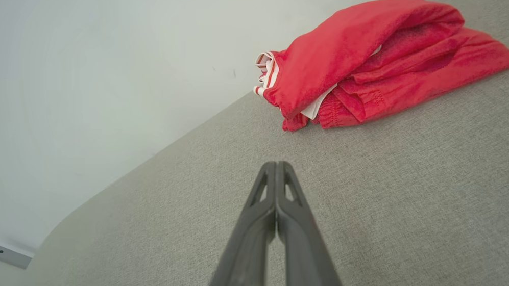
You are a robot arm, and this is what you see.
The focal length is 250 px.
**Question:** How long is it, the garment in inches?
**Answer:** Best guess, 7.8 inches.

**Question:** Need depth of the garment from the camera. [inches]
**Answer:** It's roughly 9.3 inches from the lens.

